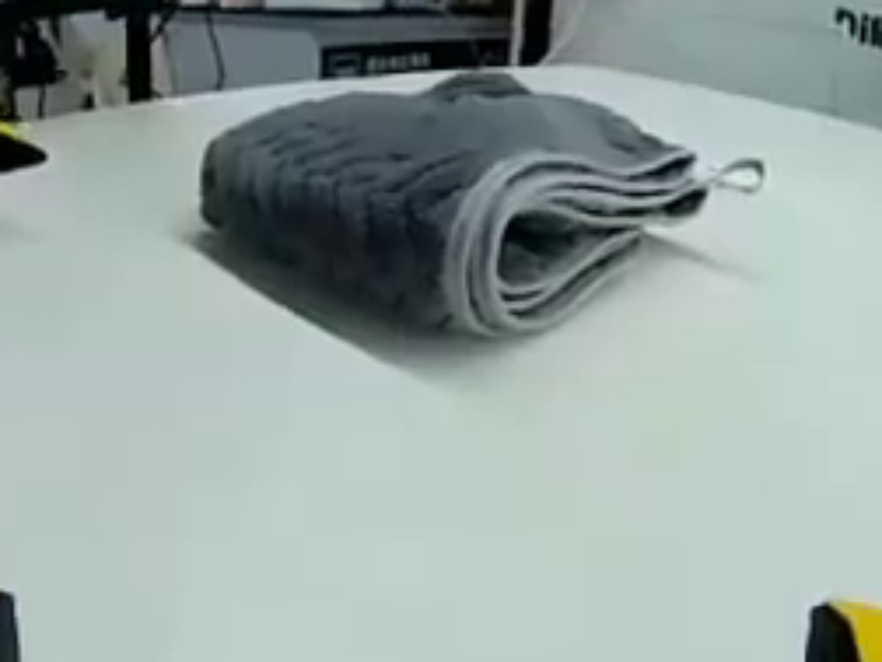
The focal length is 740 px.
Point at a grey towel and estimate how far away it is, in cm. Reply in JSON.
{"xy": [474, 204], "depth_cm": 24.4}
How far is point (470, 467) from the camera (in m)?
0.201
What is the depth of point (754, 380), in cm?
25.2
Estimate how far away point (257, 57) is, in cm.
237.7
